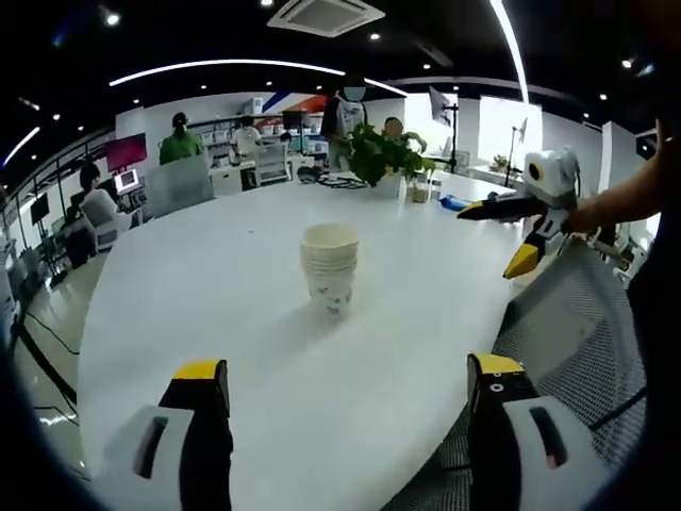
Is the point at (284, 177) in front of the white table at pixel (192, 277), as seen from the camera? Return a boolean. False
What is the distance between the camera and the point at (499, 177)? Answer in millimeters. Approx. 2720 millimeters.
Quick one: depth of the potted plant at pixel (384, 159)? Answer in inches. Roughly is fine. Approx. 31 inches.
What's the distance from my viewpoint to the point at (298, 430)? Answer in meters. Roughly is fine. Approx. 0.17 meters.
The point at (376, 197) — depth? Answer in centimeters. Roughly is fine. Approx. 89 centimeters.
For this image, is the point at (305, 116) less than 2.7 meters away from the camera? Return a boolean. False
